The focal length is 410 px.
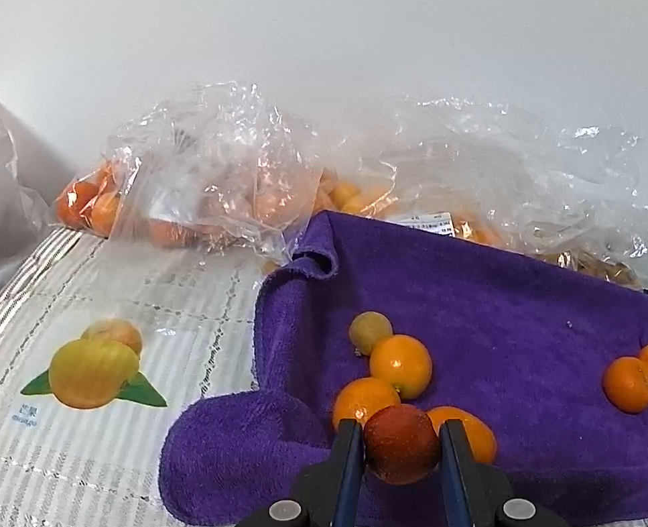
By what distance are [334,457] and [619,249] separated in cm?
35.2

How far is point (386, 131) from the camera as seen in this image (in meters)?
0.355

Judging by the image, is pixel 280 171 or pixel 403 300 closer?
pixel 403 300

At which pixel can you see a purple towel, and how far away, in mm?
(507,323), 283 mm

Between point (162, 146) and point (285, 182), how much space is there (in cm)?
10.2

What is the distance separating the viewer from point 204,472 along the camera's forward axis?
0.139 m

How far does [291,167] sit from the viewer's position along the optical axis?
1.038 feet

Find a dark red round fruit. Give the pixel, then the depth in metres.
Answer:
(402,443), 0.103 metres

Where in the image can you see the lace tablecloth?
(37,497)

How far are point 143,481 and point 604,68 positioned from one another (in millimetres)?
521

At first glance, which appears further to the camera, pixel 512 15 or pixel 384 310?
pixel 512 15

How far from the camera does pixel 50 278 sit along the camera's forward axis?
254 millimetres

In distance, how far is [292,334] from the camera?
0.194 m

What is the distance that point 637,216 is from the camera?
1.025 feet

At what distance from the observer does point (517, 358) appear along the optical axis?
250 mm

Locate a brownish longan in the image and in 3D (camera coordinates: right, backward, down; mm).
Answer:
[369, 330], at (25, -226, 37)

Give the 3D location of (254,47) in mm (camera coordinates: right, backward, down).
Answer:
(-75, -364, -212)

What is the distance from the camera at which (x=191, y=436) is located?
14.5 centimetres

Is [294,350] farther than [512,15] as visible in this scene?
No

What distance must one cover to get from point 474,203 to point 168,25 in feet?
1.159

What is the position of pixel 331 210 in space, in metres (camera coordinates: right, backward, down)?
(0.005, -0.313, -0.040)
